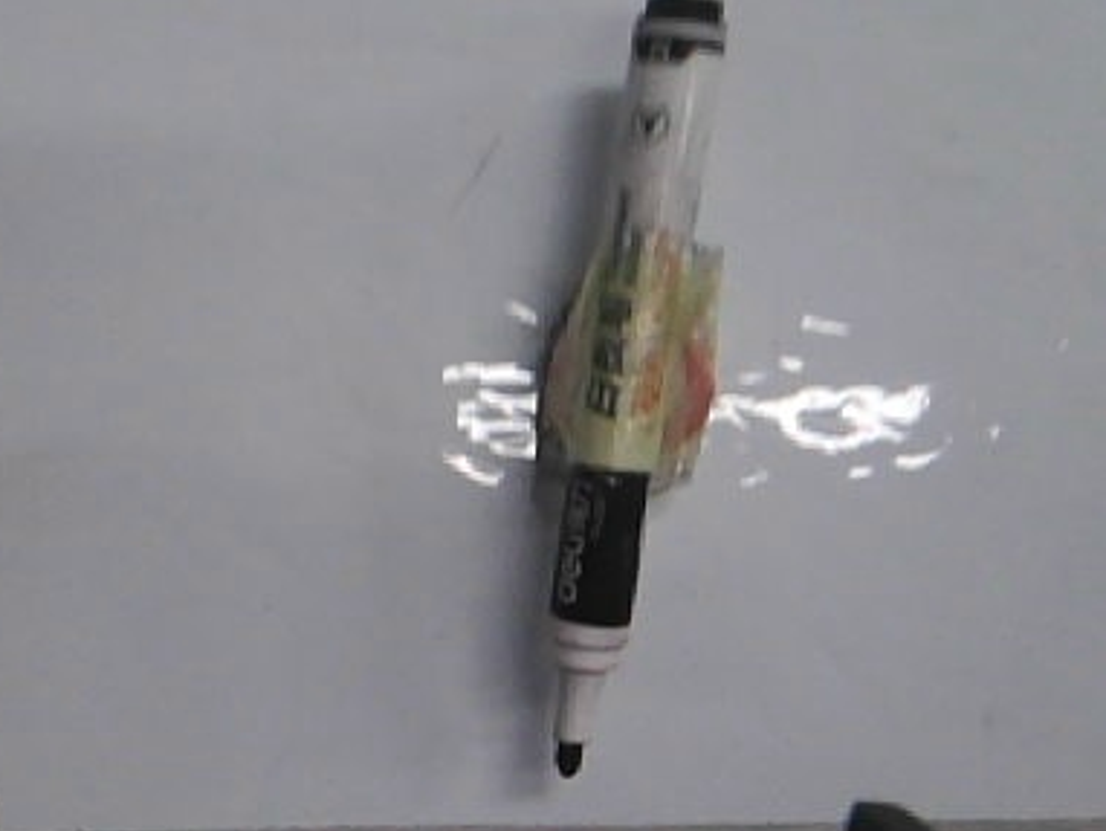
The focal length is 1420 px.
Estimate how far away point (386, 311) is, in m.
0.245
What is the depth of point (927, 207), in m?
0.252
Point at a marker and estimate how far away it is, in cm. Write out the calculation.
Location: (615, 432)
Edge pixels: (580, 375), (663, 388)
Size in the image = √((663 − 580)² + (388 − 375)²) = 84 px
Actual size ≈ 1.4 cm
Distance from the camera = focal length × actual size ÷ size in the image = 1420 × 1.4 ÷ 84 = 23.7 cm
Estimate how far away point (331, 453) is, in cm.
24.8
